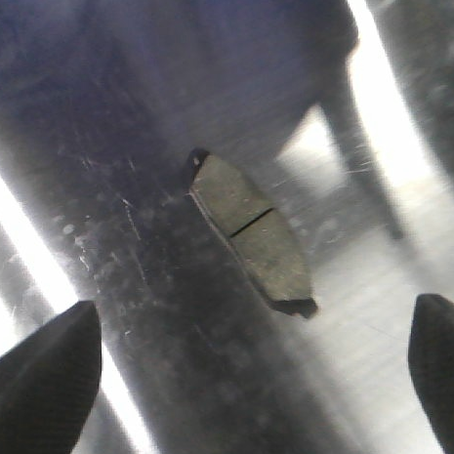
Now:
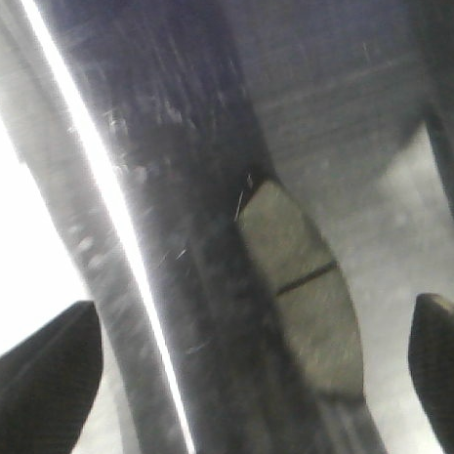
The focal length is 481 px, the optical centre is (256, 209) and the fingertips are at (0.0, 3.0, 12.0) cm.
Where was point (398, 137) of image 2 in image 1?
[302, 116]
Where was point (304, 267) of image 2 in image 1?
[250, 212]
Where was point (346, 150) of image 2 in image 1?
[266, 130]
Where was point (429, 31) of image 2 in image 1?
[309, 42]
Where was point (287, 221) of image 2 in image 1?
[231, 181]
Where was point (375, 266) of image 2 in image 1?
[304, 207]
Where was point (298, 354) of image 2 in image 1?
[257, 279]
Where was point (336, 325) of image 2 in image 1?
[283, 250]
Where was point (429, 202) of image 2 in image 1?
[332, 159]
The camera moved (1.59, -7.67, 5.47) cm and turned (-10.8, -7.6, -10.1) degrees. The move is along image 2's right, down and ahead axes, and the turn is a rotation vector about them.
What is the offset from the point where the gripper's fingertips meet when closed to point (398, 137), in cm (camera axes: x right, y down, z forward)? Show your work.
Match in image 1: (302, 116)
Lens distortion: small
With the camera's turn undone = (302, 116) rotated by (10.8, 7.6, 10.1) degrees = (397, 30)
Disparity in y = 30 - 137 = -107 px
Pixels from centre = 30 - 209 = -179 px
Depth = (focal length * move down - pixels from centre * move ahead) / disparity = (481 * (-7.67) - (-179) * 5.47) / (-107) = (-3689.27 - (-979.13)) / (-107) = -2710.14 / (-107) = 25.3 cm
Right of the camera = (x - centre x) * depth / focal length = (398 - 256) * 25.3 / 481 = 7.5 cm
Down from the camera = (y - centre y) * depth / focal length = (137 - 209) * 25.3 / 481 = -3.8 cm
Offset = (right, down, depth) - fingertips = (7.5, -3.8, 25.3) - (0.0, 3.0, 12.0) = (7.5, -6.8, 13.3) cm
Is that point where the fingertips would close? no
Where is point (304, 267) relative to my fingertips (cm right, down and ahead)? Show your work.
Match in image 1: (250, 212)
Lens distortion: small
With the camera's turn undone = (250, 212) rotated by (10.8, 7.6, 10.1) degrees = (322, 125)
Disparity in y = 125 - 267 = -142 px
Pixels from centre = 125 - 209 = -84 px
Depth = (focal length * move down - pixels from centre * move ahead) / disparity = (481 * (-7.67) - (-84) * 5.47) / (-142) = (-3689.27 - (-459.48)) / (-142) = -3229.79 / (-142) = 22.7 cm
Right of the camera = (x - centre x) * depth / focal length = (304 - 256) * 22.7 / 481 = 2.3 cm
Down from the camera = (y - centre y) * depth / focal length = (267 - 209) * 22.7 / 481 = 2.7 cm
Offset = (right, down, depth) - fingertips = (2.3, 2.7, 22.7) - (0.0, 3.0, 12.0) = (2.3, -0.3, 10.7) cm
Is that point where the fingertips would close? no
